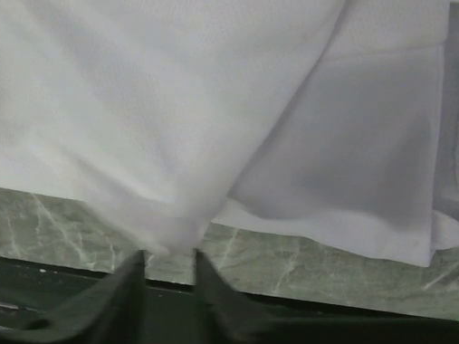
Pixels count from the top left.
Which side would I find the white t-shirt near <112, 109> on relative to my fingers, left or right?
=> left
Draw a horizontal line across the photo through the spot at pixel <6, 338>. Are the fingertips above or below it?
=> above
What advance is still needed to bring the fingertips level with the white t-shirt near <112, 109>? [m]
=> 0.061
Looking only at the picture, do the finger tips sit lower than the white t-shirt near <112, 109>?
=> yes
